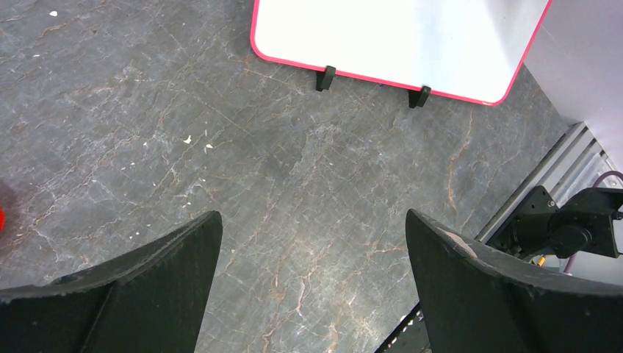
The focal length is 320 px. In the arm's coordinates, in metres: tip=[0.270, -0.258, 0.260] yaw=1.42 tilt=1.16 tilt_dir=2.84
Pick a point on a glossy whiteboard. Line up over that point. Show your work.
Glossy whiteboard: pixel (448, 45)
Spot straight below the gripper: (249, 243)
Offset right in the picture: about 0.262 m
Offset up in the picture: about 0.275 m
Picture right, in the arm's axes = (cos(yaw), sin(yaw)) = (cos(1.42), sin(1.42)) = (0.150, 0.989)
Picture up, in the arm's axes = (-sin(yaw), cos(yaw)) = (-0.989, 0.150)
Move = offset right * picture right + offset up * picture up = 0.262 * (0.150, 0.989) + 0.275 * (-0.989, 0.150) = (-0.233, 0.300) m
Goal = tip + move = (0.270, -0.258) + (-0.233, 0.300) = (0.037, 0.042) m
Length of the move = sqrt((-0.233)^2 + 0.300^2) = 0.380 m
Lined up already (within 0.02 m)? 0.380 >= 0.02, so no
